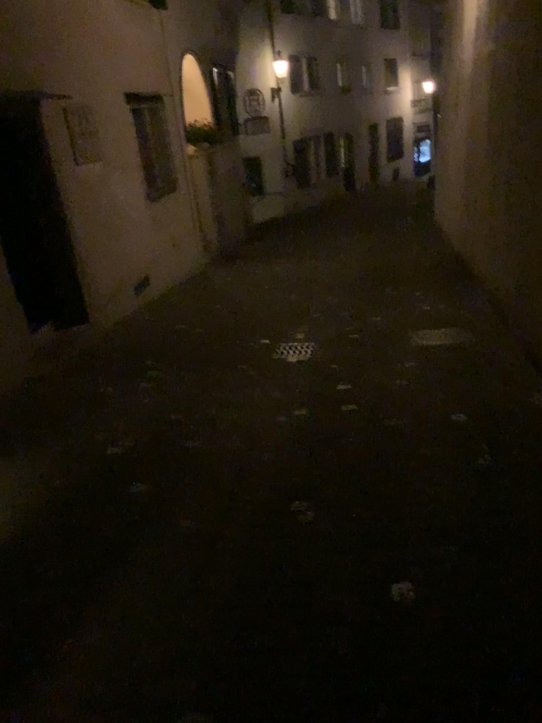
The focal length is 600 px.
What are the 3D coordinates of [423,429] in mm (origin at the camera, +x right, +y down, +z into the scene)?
(870, 428, 3385)

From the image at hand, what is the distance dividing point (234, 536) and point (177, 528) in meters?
0.28

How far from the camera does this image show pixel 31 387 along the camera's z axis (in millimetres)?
4844

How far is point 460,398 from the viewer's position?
12.4 ft

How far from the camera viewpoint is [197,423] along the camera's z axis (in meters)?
3.88

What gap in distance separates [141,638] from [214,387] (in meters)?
2.57

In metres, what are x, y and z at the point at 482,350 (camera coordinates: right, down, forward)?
(1.59, -0.03, 4.48)

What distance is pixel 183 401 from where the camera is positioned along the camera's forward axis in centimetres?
428

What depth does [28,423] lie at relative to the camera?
4027 mm

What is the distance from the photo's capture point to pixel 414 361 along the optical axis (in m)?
4.48

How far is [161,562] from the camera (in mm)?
2479

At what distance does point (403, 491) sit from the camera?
2.77 metres

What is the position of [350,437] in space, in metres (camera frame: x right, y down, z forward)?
(0.46, 0.48, 3.45)

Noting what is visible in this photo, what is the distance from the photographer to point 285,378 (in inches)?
179
